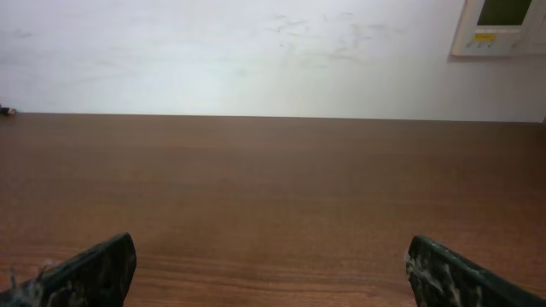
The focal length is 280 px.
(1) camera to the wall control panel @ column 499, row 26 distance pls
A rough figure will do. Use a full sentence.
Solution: Measured from the camera, the wall control panel @ column 499, row 26 is 50 cm away.
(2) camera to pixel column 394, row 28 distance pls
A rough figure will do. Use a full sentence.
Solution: Measured from the camera, pixel column 394, row 28 is 52 cm away.
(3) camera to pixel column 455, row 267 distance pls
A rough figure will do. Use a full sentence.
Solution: Measured from the camera, pixel column 455, row 267 is 7 cm away.
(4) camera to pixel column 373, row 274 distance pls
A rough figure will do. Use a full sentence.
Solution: Measured from the camera, pixel column 373, row 274 is 28 cm away.
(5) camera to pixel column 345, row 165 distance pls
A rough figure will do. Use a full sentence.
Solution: Measured from the camera, pixel column 345, row 165 is 46 cm away.
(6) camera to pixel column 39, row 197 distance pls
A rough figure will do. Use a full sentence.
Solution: Measured from the camera, pixel column 39, row 197 is 39 cm away.
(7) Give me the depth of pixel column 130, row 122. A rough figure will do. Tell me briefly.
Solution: The depth of pixel column 130, row 122 is 61 cm.
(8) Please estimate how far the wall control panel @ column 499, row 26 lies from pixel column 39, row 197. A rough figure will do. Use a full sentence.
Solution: The distance from the wall control panel @ column 499, row 26 to pixel column 39, row 197 is 81 cm.
